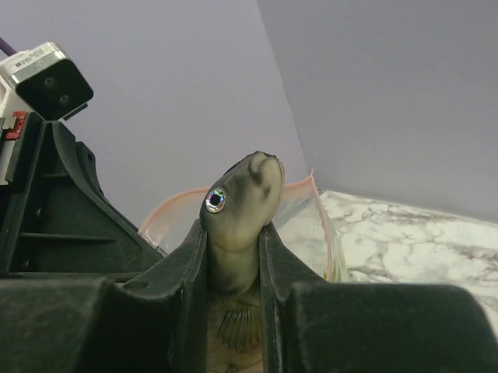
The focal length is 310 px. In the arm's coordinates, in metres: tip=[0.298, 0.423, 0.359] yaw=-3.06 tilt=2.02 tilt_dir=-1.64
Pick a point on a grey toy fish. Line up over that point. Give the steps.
Grey toy fish: at (241, 203)
Going straight down, the gripper lands: below the image
Offset right in the image: about 0.010 m
Offset up in the image: about -0.022 m, after correcting for the viewing angle (in raw pixels, the point is above the landing spot)
Image right, in the arm's axes = (cos(yaw), sin(yaw)) = (cos(-3.06), sin(-3.06)) = (-0.997, -0.082)
Image up, in the arm's axes = (-sin(yaw), cos(yaw)) = (0.082, -0.997)
Move = offset right * image right + offset up * image up = 0.010 * (-0.997, -0.082) + (-0.022) * (0.082, -0.997) = (-0.012, 0.021) m
Goal = tip + move = (0.298, 0.423) + (-0.012, 0.021) = (0.286, 0.444) m
Length of the move = sqrt((-0.012)^2 + 0.021^2) = 0.024 m
Lined up before moving (within 0.02 m)? 0.024 >= 0.02, so no
